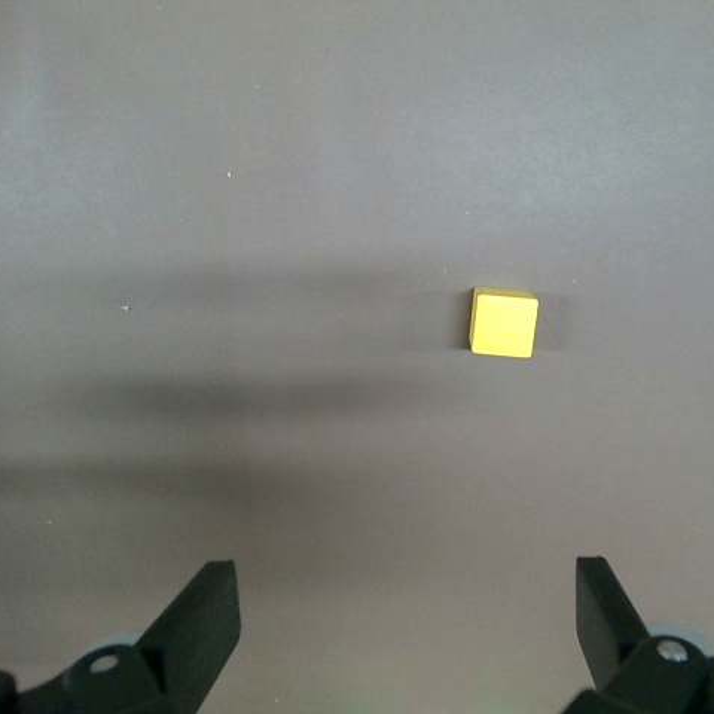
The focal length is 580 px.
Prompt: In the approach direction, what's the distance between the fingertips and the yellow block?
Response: About 32.5 centimeters, forward only.

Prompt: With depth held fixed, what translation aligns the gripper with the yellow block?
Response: The offset is 6.2 centimeters right and 5.2 centimeters up.

